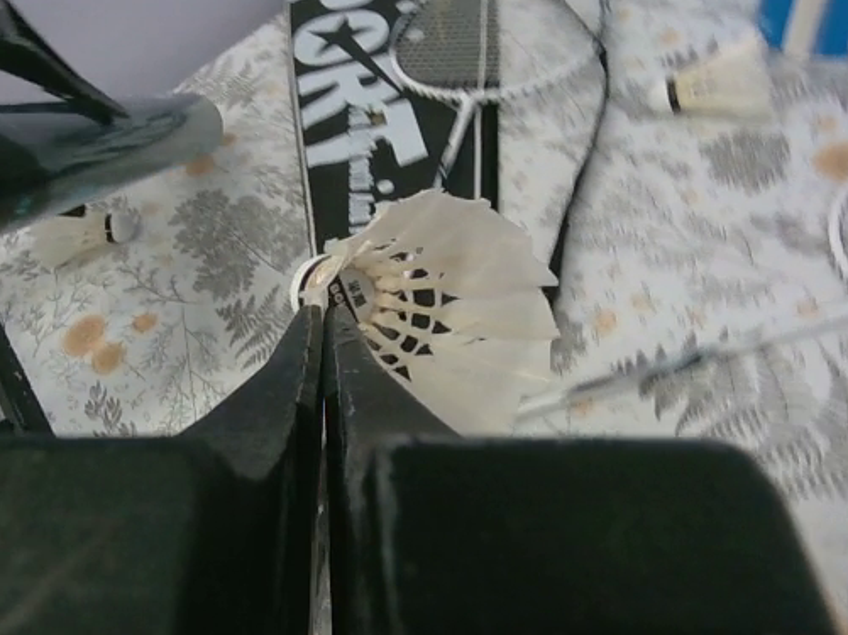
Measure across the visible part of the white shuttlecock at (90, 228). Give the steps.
Real size ~ 8.6 cm
Edge pixels: (33, 250), (127, 215)
Size in pixels = sqrt((127 - 33)**2 + (250 - 215)**2) = 100 px
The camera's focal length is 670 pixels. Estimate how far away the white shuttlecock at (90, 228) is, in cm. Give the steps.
Distance from the camera = focal length * real size / size in pixels = 670 * 8.6 / 100 = 57.6 cm
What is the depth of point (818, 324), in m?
0.373
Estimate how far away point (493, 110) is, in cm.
56.4
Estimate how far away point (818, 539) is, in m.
0.308
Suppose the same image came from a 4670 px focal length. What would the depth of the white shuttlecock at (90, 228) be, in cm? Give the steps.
Distance from the camera = focal length * real size / size in pixels = 4670 * 8.6 / 100 = 401.6 cm
